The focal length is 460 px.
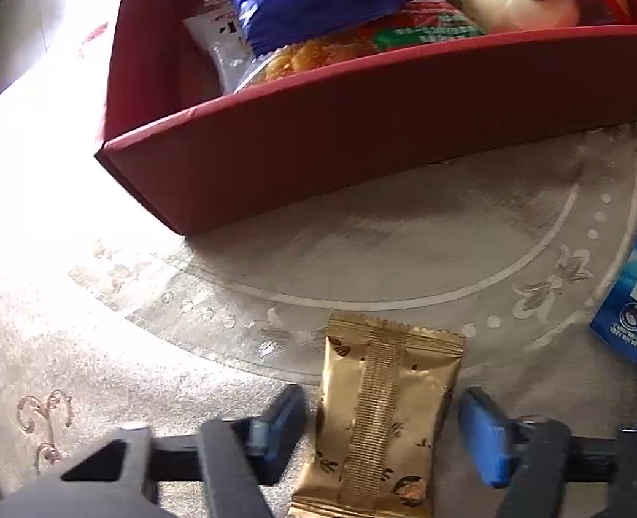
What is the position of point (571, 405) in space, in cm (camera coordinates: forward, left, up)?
(14.4, -9.2, -5.4)

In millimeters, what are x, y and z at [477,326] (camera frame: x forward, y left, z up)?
(161, -59, -25)

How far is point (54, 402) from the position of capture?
177mm

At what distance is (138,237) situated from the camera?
0.656 feet

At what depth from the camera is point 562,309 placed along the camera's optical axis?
0.518 feet

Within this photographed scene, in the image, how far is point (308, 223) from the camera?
18.8 centimetres

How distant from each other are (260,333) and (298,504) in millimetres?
66

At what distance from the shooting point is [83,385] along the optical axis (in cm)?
17.8

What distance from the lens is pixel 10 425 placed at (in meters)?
0.178

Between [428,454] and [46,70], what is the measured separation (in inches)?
13.23

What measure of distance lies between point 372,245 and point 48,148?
0.205 meters

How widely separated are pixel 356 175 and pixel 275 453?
11.7 centimetres

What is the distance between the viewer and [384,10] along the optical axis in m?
0.145

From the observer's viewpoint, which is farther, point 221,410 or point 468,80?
point 221,410

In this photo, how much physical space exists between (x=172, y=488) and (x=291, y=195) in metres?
0.125

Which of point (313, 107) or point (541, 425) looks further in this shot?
point (313, 107)

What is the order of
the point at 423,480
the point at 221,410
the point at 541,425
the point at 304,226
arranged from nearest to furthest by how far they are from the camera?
1. the point at 541,425
2. the point at 423,480
3. the point at 221,410
4. the point at 304,226

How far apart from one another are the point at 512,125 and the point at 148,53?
163mm

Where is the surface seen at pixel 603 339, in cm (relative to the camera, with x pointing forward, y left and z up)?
(14.7, -10.7, -3.0)

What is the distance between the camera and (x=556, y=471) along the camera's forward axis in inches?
2.77

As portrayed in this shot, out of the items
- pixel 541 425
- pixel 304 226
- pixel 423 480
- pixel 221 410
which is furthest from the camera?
pixel 304 226

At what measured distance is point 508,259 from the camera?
0.169 meters

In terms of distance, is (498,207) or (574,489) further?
(498,207)
